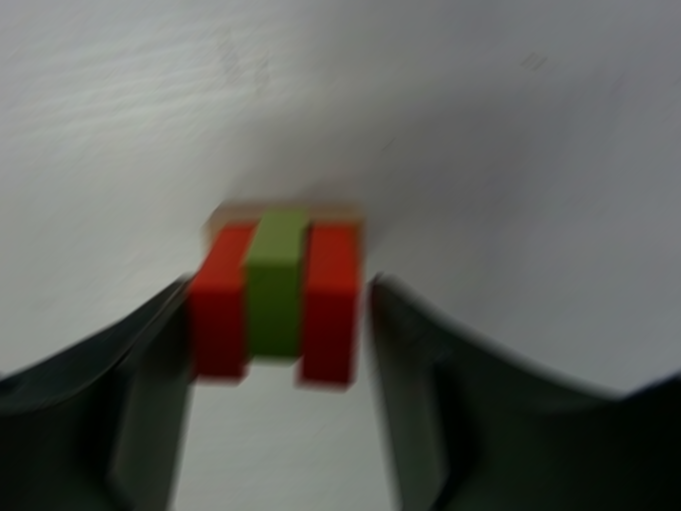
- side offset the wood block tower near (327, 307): right 0.4 inches
